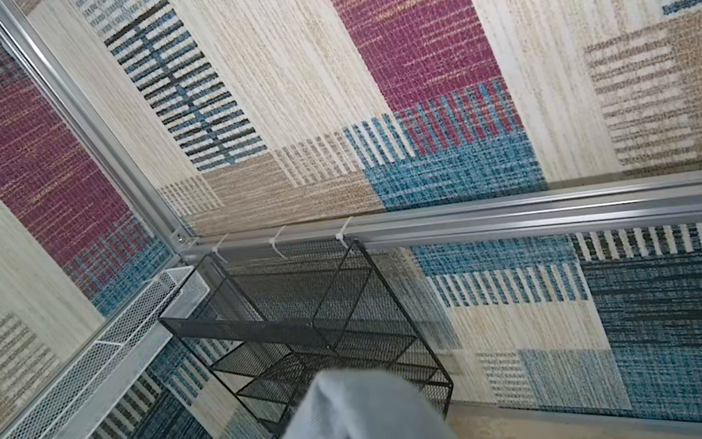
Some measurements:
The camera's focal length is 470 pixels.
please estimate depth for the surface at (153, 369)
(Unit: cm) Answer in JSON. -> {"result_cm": 83.7}
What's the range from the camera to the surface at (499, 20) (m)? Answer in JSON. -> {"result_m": 0.401}
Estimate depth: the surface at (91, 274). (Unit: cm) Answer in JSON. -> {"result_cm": 77.1}
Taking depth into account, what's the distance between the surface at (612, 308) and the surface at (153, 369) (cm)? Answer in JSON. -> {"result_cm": 70.8}
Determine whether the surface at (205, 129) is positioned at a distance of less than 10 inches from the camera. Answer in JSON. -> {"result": false}
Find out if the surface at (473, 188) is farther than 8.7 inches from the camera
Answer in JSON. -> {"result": true}
